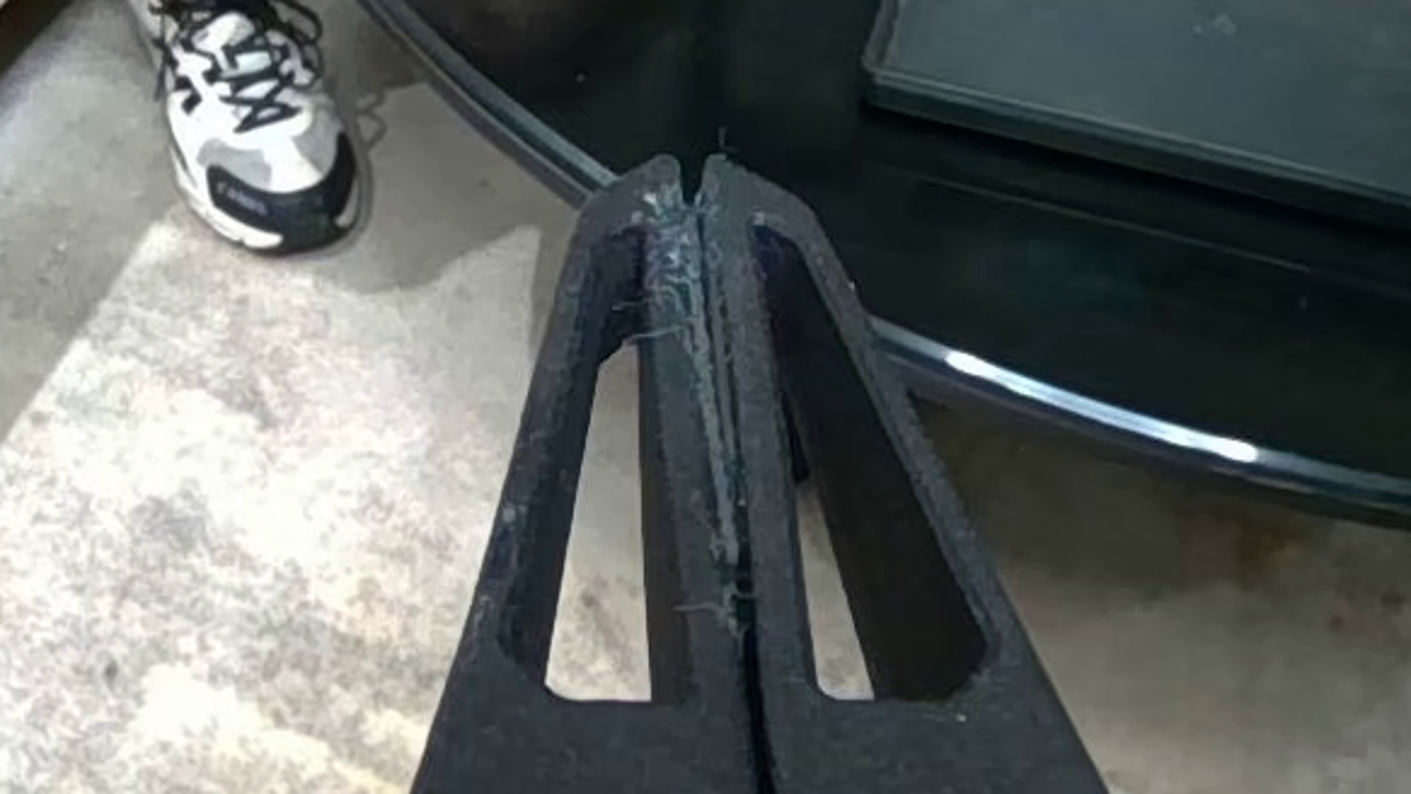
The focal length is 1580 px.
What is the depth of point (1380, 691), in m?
0.843
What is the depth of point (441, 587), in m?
0.904
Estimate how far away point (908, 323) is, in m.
0.452
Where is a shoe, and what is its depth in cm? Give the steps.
Pixel: (257, 134)
Endpoints: (168, 125), (324, 81)
Size in the image = √((324 − 168)² + (125 − 81)²) = 162 px
Real size ≈ 10.3 cm
Depth = focal length × real size / size in the image = 1580 × 10.3 / 162 = 100.5 cm
